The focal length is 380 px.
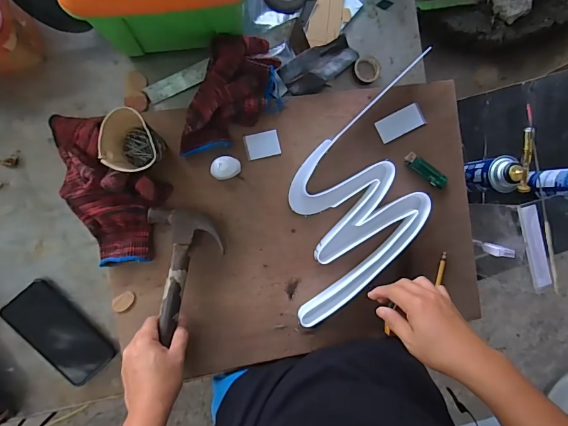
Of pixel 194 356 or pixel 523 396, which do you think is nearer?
pixel 523 396

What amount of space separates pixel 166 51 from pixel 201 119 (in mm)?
125

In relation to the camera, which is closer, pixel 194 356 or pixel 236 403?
pixel 236 403

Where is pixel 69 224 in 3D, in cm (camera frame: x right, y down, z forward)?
(-33.4, 1.8, 62.0)

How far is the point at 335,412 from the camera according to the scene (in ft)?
1.290

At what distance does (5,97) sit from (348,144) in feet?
1.710

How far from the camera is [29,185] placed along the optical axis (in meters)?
0.609

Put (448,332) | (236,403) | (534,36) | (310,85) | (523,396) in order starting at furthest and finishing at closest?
(534,36) → (310,85) → (236,403) → (448,332) → (523,396)

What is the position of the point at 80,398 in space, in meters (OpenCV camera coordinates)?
(-0.318, 0.292, 0.622)

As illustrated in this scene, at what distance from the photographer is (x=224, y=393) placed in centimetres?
59.5

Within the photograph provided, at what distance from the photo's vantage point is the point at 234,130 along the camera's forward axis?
1.966 feet

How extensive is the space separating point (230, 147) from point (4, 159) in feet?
1.099

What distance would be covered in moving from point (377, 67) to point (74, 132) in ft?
1.570

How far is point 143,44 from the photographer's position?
1.903 ft

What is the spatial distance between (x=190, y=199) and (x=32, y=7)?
1.052ft

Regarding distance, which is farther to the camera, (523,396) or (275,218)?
(275,218)

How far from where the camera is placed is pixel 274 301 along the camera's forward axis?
619 mm

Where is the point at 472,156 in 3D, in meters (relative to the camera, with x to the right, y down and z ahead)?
(0.433, -0.131, 0.841)

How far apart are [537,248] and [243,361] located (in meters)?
0.529

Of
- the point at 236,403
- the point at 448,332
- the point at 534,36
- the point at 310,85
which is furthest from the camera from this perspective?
the point at 534,36

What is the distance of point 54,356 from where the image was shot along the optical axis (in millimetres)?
614

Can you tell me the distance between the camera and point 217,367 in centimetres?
62.4

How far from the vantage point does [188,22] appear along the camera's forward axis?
1.806 feet
